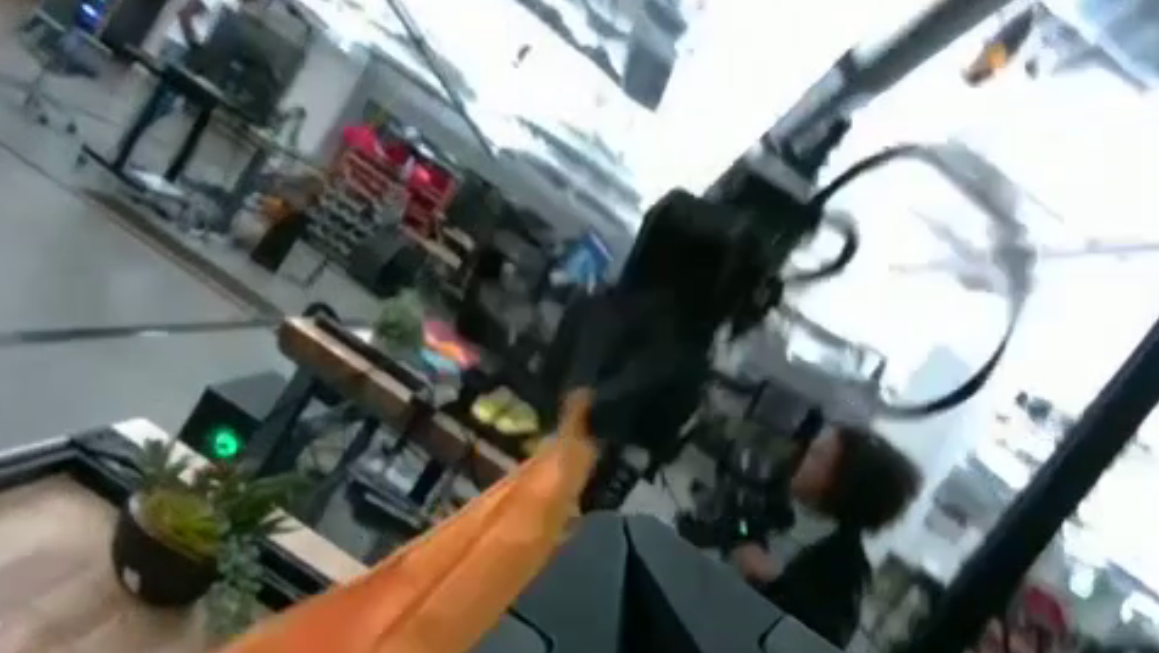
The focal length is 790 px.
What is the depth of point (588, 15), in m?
4.488
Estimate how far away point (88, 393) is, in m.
2.740
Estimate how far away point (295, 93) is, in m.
4.720
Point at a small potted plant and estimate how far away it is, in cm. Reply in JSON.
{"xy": [198, 515], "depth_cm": 60.7}
